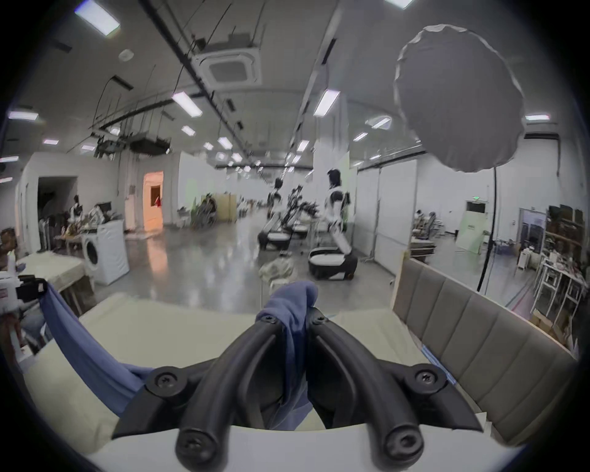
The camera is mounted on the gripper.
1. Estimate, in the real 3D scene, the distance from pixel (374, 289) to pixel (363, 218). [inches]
approximately 75.5 inches
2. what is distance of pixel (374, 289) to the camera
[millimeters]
approximately 2133 millimeters
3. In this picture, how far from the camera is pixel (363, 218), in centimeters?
approximately 363.8 centimeters
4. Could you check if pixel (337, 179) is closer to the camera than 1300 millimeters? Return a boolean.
false
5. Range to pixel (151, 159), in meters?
approximately 5.089 meters
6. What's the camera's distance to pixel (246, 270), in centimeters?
approximately 283.5 centimeters
